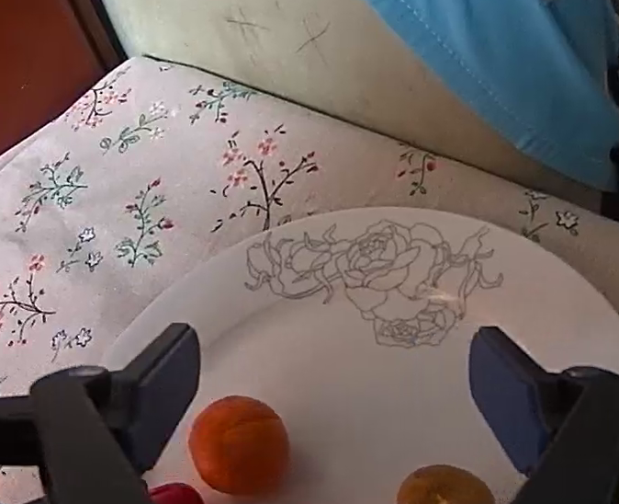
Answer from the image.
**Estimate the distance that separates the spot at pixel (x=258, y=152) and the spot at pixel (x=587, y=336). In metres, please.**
Approximately 0.180 m

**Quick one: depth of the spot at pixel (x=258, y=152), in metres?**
Approximately 0.324 m

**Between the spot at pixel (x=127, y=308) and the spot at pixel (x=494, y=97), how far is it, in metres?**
Approximately 0.177 m

